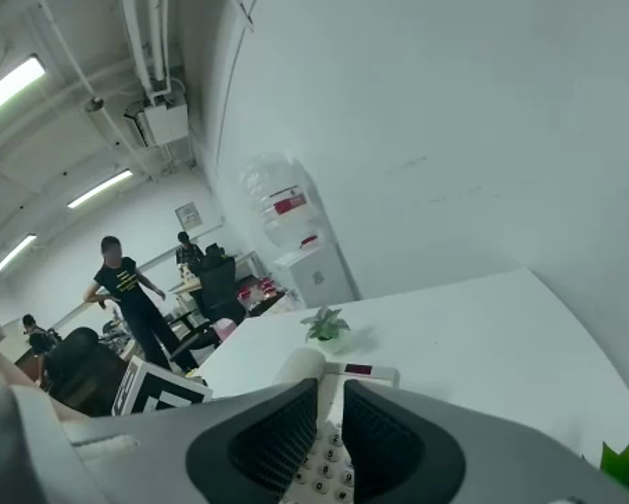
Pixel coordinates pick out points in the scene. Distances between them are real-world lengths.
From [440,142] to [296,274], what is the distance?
764 millimetres

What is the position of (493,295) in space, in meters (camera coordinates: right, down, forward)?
(0.371, 0.080, 0.344)

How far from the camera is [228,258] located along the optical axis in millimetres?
2091

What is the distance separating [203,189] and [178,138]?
76.82 inches

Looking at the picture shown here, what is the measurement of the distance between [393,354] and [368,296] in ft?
2.340

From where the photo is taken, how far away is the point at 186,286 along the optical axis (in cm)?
275.9

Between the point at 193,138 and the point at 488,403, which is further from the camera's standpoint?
the point at 193,138

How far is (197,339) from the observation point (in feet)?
3.566

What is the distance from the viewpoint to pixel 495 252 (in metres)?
0.423

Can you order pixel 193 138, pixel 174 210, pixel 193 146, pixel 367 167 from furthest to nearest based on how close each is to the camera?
pixel 174 210 → pixel 193 146 → pixel 193 138 → pixel 367 167

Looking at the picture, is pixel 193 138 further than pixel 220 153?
Yes

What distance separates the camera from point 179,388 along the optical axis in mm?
132

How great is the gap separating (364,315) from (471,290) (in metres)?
0.256

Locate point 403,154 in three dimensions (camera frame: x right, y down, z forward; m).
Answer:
(0.248, -0.284, 0.553)

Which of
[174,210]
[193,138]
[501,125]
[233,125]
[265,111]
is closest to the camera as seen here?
[501,125]

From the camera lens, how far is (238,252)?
4994mm

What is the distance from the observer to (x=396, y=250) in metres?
0.737

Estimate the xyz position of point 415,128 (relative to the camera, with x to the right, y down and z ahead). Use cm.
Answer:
(25.7, -33.1, 48.4)

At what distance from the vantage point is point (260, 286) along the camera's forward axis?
2173 millimetres

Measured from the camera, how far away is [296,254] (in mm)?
1047

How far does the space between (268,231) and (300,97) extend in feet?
2.049

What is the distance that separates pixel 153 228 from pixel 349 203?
501.5 centimetres

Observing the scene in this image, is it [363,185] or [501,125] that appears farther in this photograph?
[363,185]
